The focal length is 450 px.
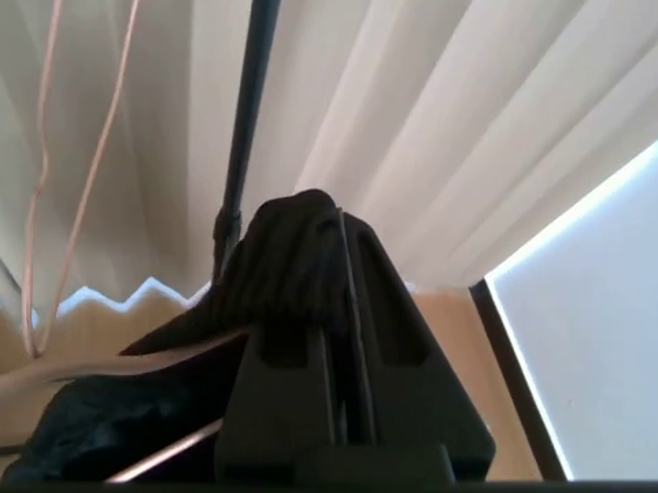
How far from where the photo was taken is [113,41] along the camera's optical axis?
1.975ft

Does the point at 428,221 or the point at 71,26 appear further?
the point at 428,221

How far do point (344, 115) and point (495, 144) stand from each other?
0.35m

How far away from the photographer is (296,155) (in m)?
0.89

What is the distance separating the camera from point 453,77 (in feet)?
2.58

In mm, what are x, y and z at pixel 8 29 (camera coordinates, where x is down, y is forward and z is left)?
(-291, 551, 427)

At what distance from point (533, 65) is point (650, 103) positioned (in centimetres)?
32.0

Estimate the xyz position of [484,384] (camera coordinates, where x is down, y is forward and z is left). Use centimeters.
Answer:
(46.1, 151.7, -51.7)

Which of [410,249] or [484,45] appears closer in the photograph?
[484,45]

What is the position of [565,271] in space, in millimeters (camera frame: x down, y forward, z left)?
(74, 1338, -685)

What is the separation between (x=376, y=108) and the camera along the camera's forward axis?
82.1cm

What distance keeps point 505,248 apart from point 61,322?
1314mm

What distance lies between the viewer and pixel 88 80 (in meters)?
0.64

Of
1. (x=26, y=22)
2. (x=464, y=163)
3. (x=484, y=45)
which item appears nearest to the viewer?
(x=26, y=22)

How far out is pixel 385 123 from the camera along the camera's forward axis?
86.3cm

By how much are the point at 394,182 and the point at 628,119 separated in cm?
49.4

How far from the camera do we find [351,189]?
3.356 ft

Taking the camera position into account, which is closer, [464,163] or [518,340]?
[464,163]

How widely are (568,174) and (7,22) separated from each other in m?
1.16

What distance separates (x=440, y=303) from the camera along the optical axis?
1636 millimetres

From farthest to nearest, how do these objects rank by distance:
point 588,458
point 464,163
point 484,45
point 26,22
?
point 588,458 > point 464,163 > point 484,45 > point 26,22

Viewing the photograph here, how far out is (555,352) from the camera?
4.553 feet

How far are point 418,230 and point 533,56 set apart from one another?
54.2 centimetres
